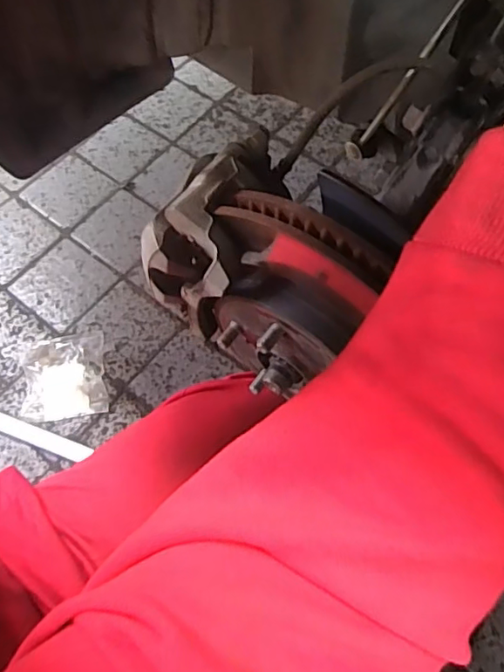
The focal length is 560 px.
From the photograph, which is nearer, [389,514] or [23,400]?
[389,514]

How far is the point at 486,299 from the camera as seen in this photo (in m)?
0.181

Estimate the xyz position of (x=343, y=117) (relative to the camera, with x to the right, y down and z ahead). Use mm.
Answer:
(122, -294, 717)

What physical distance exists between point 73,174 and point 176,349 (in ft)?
1.469

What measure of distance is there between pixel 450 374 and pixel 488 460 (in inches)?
1.11

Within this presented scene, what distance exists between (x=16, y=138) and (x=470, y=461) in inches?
24.27

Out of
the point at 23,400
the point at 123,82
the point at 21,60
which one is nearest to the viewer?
the point at 21,60

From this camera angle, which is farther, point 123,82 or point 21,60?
point 123,82

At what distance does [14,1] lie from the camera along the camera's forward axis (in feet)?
1.731

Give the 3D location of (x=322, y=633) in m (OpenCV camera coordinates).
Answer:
(0.022, 0.092, 0.190)

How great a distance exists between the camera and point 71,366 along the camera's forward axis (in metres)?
0.929

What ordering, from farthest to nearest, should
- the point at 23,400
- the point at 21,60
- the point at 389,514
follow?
the point at 23,400
the point at 21,60
the point at 389,514

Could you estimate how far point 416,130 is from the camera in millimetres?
390

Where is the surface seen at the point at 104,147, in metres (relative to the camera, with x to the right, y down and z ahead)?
(-0.316, -0.407, 1.154)

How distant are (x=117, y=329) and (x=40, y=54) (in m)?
0.487

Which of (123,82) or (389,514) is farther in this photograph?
(123,82)

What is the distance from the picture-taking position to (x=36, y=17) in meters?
0.560

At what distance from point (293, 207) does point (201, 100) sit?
3.137ft

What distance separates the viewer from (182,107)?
1.203m

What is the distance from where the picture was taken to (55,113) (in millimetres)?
648

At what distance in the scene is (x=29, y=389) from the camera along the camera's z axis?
2.998ft

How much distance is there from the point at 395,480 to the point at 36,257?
0.963 m

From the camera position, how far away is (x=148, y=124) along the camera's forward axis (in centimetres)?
118.2
